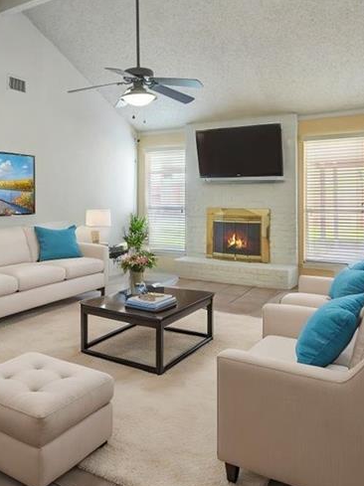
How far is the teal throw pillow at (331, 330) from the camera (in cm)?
208.6
